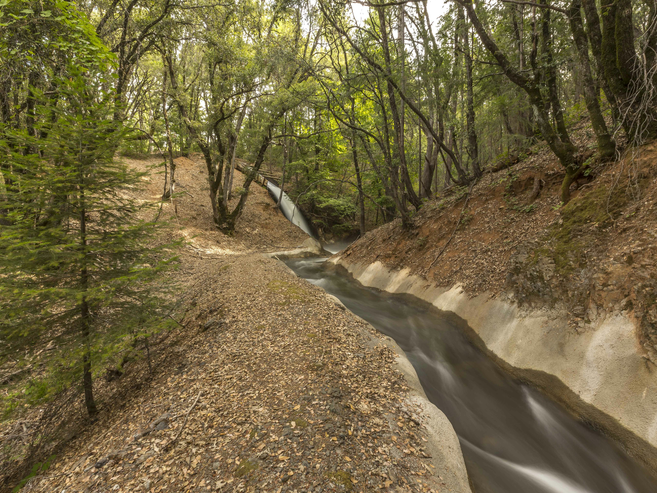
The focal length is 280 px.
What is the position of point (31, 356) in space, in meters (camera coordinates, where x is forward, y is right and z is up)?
(3.42, -3.60, -1.33)

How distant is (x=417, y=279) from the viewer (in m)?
9.21

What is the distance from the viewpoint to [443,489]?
278 cm

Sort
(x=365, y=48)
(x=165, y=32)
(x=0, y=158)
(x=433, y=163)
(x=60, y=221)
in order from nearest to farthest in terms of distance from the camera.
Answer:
1. (x=0, y=158)
2. (x=60, y=221)
3. (x=365, y=48)
4. (x=165, y=32)
5. (x=433, y=163)

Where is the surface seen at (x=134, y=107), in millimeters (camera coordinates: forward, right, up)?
(17890, -12292, 8777)

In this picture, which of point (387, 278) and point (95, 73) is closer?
point (95, 73)

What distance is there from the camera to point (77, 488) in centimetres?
281

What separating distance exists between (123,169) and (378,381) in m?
4.60

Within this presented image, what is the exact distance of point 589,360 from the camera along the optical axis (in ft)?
14.2

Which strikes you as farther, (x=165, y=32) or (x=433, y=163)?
(x=433, y=163)

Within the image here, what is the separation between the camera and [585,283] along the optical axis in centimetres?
492

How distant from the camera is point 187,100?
1349cm

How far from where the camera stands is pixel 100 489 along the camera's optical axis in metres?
2.72

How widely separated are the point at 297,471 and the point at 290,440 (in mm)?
362

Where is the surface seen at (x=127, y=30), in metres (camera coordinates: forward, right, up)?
(10.10, -7.17, 7.71)

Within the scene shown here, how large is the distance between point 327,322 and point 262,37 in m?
14.8

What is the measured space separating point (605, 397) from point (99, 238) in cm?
726

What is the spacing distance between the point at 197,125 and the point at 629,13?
574 inches

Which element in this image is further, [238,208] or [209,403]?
[238,208]

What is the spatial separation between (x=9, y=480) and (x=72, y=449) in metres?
0.70

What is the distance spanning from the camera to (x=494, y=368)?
5529 millimetres

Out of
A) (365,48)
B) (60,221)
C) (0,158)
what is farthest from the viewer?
(365,48)

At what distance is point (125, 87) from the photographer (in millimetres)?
10825
